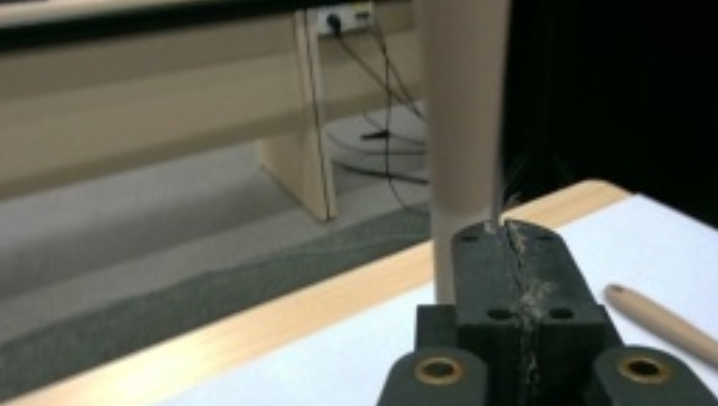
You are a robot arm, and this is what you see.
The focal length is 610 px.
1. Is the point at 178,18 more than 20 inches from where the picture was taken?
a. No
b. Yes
b
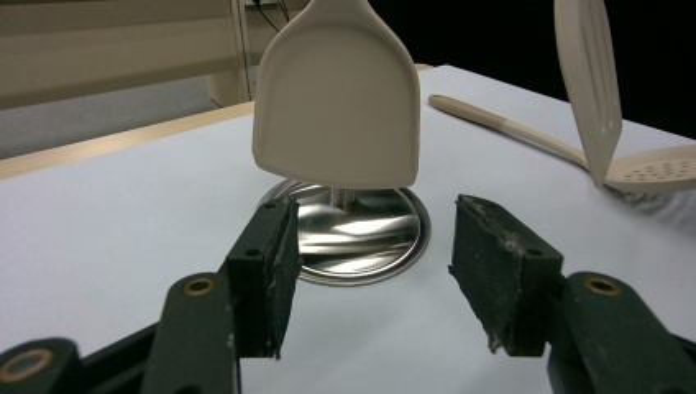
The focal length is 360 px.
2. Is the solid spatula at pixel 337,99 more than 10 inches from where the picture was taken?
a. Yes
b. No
b
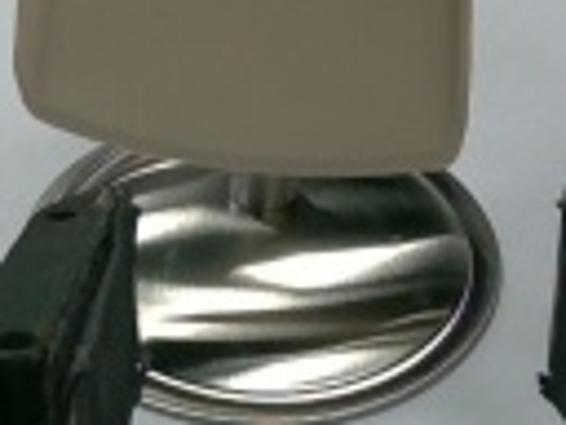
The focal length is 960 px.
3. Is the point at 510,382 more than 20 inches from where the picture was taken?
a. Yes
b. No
b
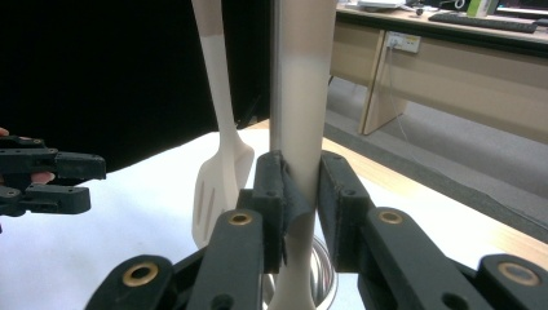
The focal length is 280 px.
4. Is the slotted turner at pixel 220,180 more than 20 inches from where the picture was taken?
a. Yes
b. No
b
